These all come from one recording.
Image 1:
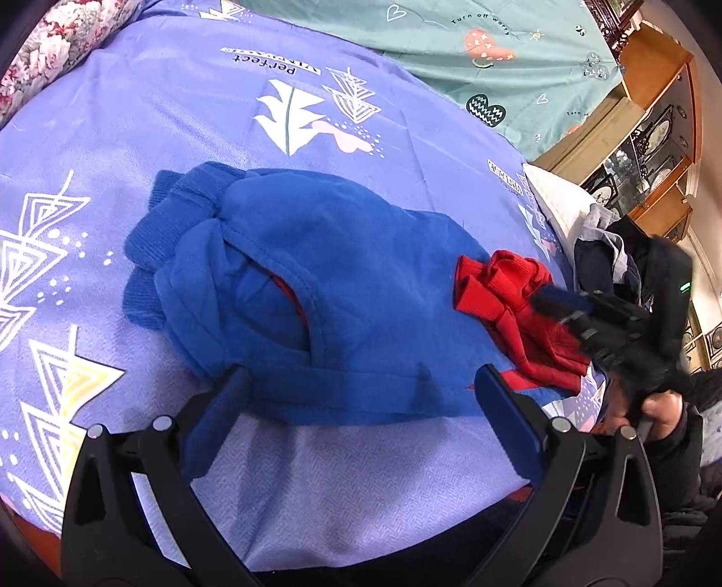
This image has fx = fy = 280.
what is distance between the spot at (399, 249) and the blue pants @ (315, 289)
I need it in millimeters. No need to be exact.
95 mm.

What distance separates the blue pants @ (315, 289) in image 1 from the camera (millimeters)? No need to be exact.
148 mm.

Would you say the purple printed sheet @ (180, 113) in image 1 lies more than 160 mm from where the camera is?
Yes.

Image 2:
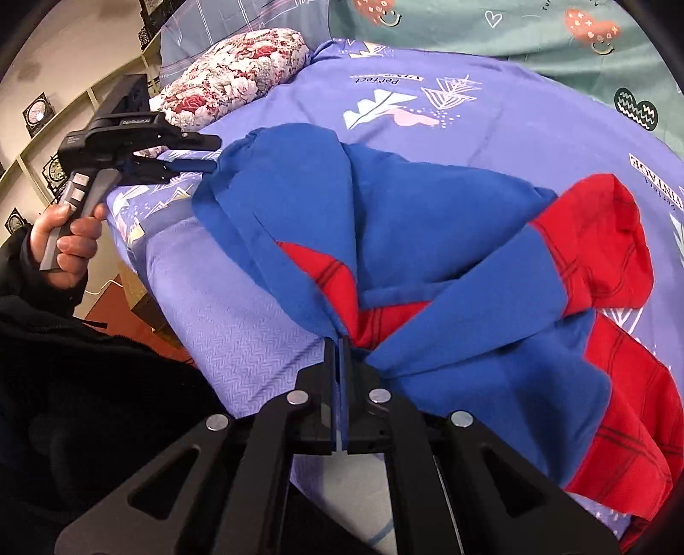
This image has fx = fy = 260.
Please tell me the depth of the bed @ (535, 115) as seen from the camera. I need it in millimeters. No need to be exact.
288 mm.

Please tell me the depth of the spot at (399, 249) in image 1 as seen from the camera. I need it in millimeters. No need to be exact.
219 mm.

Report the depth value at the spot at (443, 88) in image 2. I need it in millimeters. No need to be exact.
376 mm.

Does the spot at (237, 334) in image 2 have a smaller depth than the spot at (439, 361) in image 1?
Yes.

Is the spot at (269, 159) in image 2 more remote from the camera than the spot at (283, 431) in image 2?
Yes.

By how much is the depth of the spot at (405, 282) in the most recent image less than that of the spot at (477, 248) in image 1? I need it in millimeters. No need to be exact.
137 mm.

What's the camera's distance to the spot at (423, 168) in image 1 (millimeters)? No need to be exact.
382 mm.

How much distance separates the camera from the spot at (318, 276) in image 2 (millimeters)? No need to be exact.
147 mm.

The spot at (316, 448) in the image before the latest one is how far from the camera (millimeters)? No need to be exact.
116 mm.

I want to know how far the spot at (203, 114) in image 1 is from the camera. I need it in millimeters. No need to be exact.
217 mm.

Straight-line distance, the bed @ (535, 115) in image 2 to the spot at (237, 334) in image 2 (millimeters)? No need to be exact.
523 mm.

